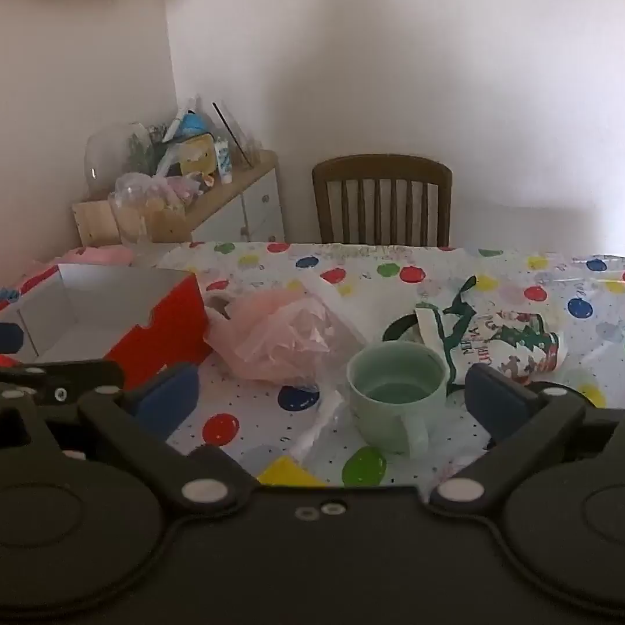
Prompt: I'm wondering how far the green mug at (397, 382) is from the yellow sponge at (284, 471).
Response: 0.131 m

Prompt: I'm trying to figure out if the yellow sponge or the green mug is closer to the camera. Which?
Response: the yellow sponge

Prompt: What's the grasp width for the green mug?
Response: 0.079 m

